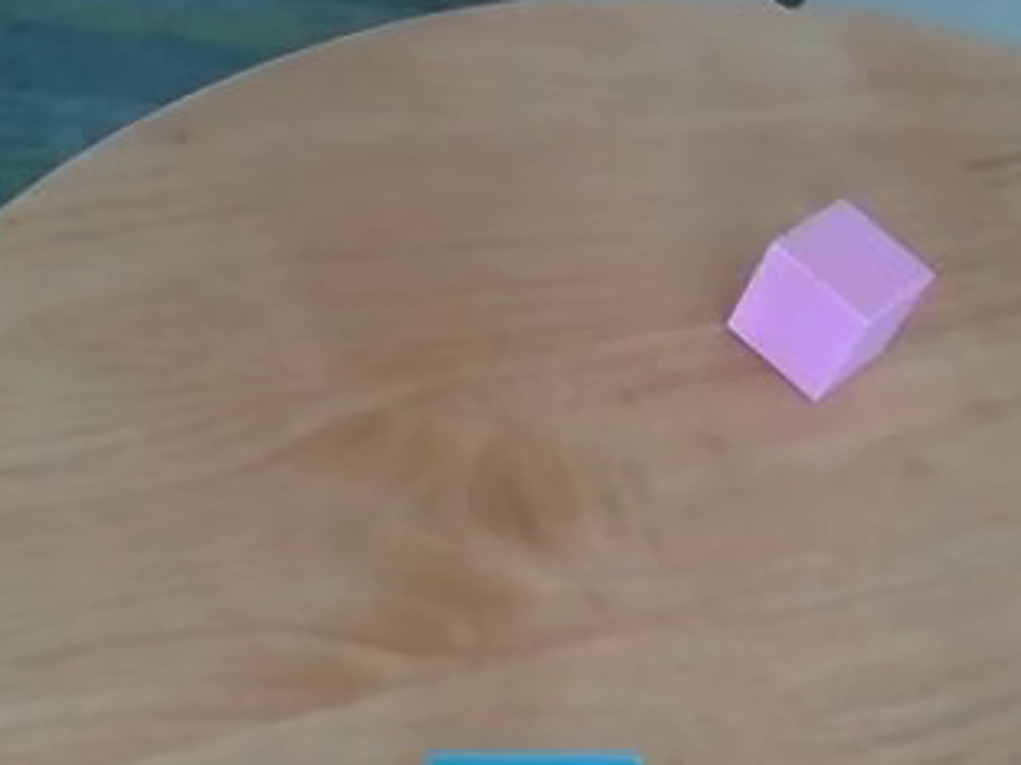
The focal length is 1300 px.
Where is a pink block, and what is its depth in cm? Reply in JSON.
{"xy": [836, 282], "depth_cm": 30.1}
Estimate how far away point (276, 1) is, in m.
1.580
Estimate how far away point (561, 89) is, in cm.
37.3
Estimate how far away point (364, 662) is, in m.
0.256
